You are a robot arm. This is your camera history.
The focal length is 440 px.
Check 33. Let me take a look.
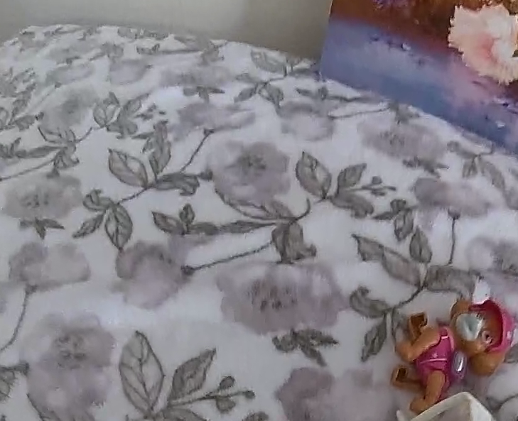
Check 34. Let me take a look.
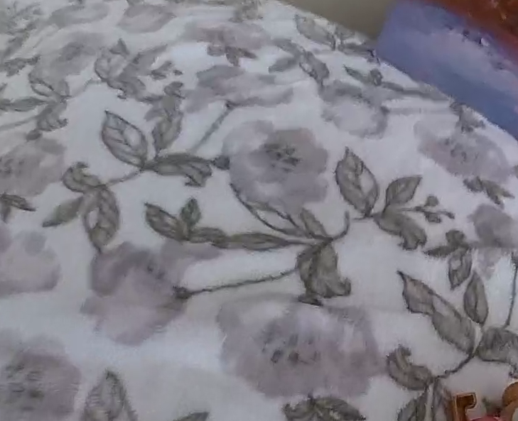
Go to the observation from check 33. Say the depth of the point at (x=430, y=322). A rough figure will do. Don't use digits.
Twenty-five centimetres.

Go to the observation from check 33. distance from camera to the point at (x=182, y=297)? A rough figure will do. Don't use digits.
Twenty-six centimetres.

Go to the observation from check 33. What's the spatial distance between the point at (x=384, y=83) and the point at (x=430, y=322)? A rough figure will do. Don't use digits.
Twenty-six centimetres.

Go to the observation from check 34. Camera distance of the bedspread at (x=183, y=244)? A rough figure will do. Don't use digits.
Twenty-three centimetres.

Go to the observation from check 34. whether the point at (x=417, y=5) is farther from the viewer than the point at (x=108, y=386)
Yes.

